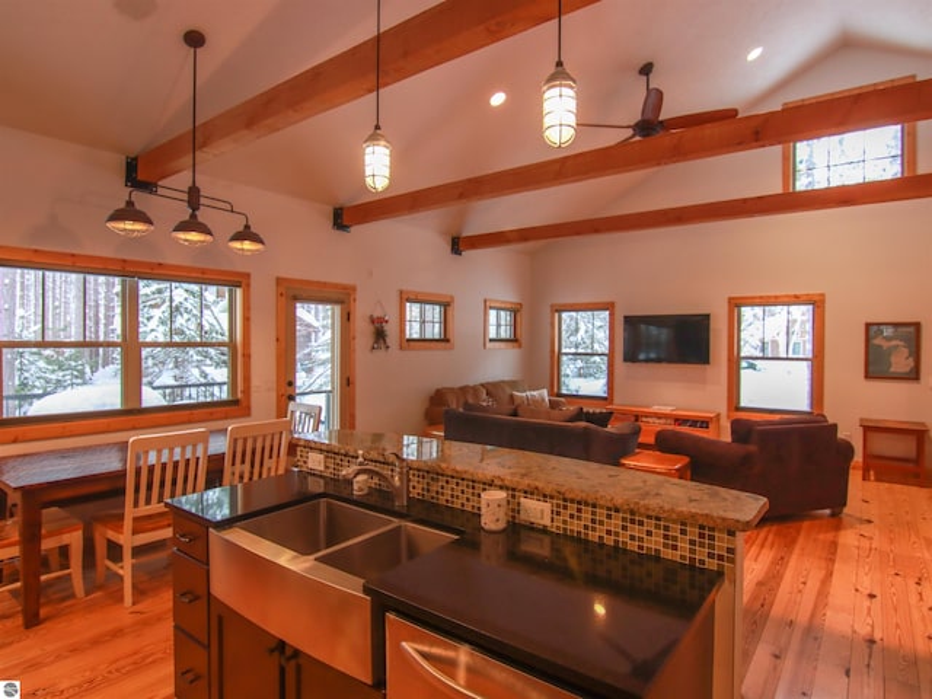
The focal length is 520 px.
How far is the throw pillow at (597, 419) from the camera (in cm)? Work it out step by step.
Endpoints: (583, 415), (611, 419)
Real span ≈ 24.9 cm
Span in the image = √((611 - 583)² + (419 - 415)²) = 28 px
Distance = focal length × real span / span in the image = 520 × 24.9 / 28 = 462.4 cm
